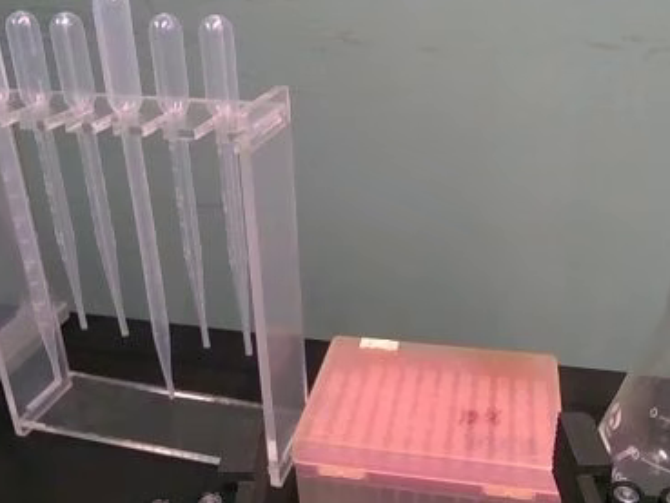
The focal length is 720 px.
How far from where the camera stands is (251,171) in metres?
0.289

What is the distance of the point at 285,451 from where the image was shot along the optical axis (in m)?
0.361

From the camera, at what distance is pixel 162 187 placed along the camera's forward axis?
792 mm

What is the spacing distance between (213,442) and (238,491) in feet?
0.811

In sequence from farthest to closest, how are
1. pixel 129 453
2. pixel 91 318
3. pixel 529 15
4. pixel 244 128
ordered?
pixel 529 15 → pixel 91 318 → pixel 129 453 → pixel 244 128

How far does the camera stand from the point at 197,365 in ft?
1.462

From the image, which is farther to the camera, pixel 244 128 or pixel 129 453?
pixel 129 453

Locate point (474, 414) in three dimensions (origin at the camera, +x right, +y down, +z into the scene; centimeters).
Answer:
(6.3, 7.3, 32.3)

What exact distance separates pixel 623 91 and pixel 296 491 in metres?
0.472

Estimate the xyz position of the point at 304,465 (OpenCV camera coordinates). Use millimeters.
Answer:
(-13, 92, 314)

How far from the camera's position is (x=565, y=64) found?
0.631 m

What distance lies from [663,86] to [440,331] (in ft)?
1.127

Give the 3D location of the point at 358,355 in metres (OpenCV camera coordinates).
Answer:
(0.012, 0.052, 0.365)

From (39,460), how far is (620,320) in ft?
1.903

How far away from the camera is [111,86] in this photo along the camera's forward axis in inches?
11.94

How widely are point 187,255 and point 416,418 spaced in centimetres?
12.9

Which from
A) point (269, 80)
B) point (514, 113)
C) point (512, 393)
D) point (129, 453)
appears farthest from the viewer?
point (269, 80)

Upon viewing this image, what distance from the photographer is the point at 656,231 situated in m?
0.686

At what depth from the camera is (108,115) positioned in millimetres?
306

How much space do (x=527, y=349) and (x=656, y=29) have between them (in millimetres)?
356

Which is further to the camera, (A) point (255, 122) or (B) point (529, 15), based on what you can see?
(B) point (529, 15)

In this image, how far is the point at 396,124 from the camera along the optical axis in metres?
0.696

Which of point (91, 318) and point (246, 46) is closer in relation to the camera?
point (91, 318)
